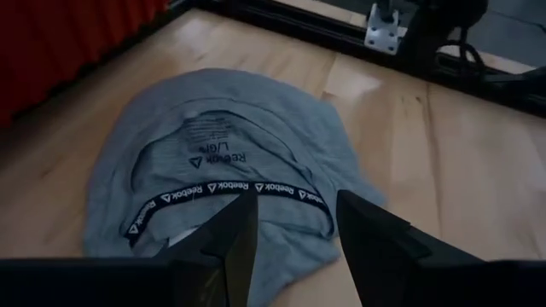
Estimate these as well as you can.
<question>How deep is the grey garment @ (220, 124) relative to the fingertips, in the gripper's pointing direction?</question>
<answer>~11.2 centimetres.</answer>
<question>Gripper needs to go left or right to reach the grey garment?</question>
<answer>Left.</answer>
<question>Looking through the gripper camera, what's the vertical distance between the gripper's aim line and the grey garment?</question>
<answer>0.5 centimetres up.</answer>
